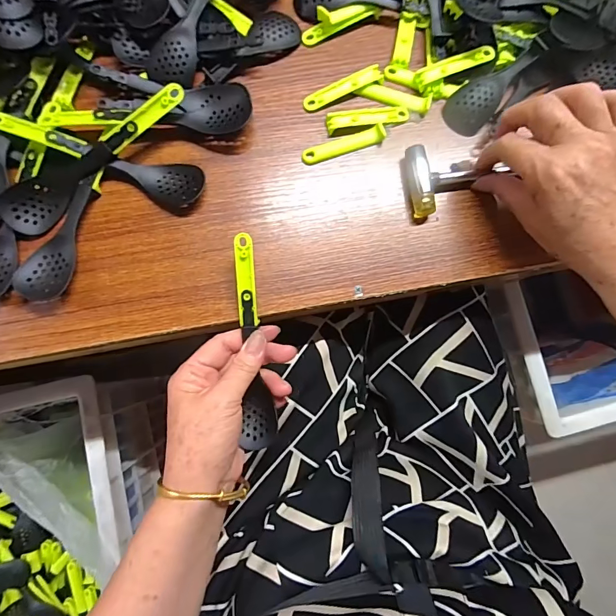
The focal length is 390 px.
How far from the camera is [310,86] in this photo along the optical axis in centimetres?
36.5

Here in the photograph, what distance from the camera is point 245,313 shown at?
32.6 centimetres

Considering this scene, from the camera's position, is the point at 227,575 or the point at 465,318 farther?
the point at 465,318

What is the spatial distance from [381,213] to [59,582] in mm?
721

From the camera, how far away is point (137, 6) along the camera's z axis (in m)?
0.348

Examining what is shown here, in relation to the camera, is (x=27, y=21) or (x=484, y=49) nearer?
(x=27, y=21)

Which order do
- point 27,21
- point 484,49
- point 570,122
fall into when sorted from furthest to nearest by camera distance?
point 484,49
point 27,21
point 570,122

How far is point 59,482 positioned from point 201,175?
18.75 inches

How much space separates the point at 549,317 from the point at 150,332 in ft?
2.920

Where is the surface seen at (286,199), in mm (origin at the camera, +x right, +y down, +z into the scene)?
(-20, -97, 348)

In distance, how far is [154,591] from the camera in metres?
0.262

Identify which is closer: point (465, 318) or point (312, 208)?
point (312, 208)

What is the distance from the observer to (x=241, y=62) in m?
0.359

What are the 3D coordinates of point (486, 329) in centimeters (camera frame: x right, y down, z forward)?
(19.5, 2.3, 42.6)

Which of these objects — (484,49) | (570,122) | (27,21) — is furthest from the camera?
(484,49)

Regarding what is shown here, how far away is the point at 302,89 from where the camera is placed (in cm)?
36.4

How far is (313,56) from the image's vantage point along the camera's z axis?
0.369 m

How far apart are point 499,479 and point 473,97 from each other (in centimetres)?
36.2

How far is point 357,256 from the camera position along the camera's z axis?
0.345 metres

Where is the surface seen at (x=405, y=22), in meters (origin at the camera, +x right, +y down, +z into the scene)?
(0.092, -0.271, 0.371)

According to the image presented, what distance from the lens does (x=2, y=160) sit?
32.5cm

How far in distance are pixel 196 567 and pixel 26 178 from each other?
338mm

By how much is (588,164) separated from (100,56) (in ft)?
1.356
